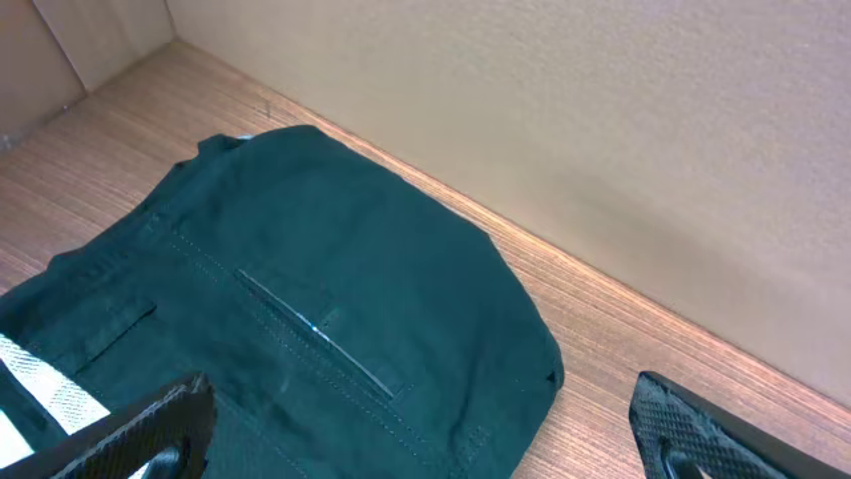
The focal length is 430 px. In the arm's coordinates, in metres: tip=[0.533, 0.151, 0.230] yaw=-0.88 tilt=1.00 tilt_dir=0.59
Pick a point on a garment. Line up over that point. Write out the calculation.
Garment: pixel (287, 277)
Going straight down, the gripper lands at: (374, 452)
Error right in the image ≈ -0.063 m
Error up in the image ≈ 0.101 m
Image right, in the arm's axes = (cos(yaw), sin(yaw)) = (cos(-0.88), sin(-0.88)) = (0.637, -0.771)
Image up, in the arm's axes = (-sin(yaw), cos(yaw)) = (0.771, 0.637)
Move = error right × image right + error up × image up = -0.063 × (0.637, -0.771) + 0.101 × (0.771, 0.637) = (0.038, 0.113) m
Goal = tip + move = (0.533, 0.151) + (0.038, 0.113) = (0.571, 0.264) m
Distance to move = √(0.038² + 0.113²) = 0.119 m
Lined up already (within 0.02 m)? 0.119 ≥ 0.02, so no
